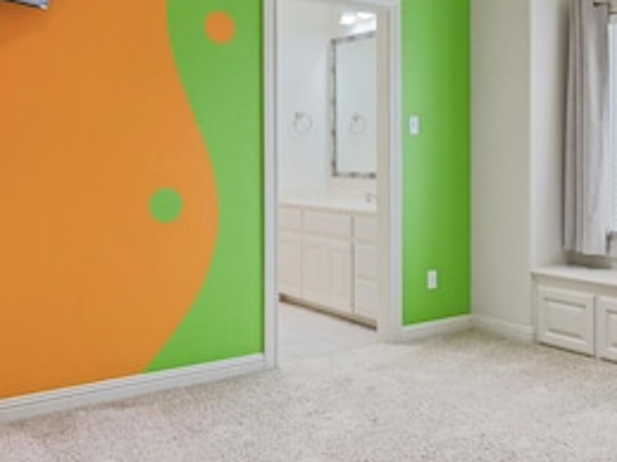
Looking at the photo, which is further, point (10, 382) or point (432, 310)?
point (432, 310)

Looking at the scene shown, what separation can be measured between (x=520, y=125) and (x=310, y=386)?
2.08 metres

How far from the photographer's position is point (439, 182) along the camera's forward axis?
16.8ft

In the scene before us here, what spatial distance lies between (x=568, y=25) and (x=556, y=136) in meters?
0.73

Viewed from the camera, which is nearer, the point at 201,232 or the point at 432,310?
the point at 201,232

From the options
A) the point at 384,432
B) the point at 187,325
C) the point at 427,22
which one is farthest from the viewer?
the point at 427,22

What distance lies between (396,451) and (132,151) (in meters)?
1.89

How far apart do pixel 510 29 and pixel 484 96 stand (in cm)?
47

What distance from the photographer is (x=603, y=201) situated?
4736mm

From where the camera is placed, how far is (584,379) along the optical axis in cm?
414

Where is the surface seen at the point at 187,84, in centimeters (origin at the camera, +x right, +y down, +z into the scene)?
(-61, -75, 407)

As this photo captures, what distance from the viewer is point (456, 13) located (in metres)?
5.07

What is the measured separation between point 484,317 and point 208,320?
1.96m

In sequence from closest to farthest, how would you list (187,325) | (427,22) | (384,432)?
(384,432) → (187,325) → (427,22)

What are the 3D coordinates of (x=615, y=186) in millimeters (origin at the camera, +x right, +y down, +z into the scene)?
(1919, -275, 4790)

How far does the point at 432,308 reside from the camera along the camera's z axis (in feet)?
16.9

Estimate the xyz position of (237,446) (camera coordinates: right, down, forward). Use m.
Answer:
(-0.28, 0.87, 3.38)

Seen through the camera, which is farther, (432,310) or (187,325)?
(432,310)

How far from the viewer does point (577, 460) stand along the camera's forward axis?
3112 millimetres

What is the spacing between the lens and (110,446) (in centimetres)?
342

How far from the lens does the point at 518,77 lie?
4.85m

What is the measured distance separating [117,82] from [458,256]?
8.29 feet

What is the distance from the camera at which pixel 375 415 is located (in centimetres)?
371
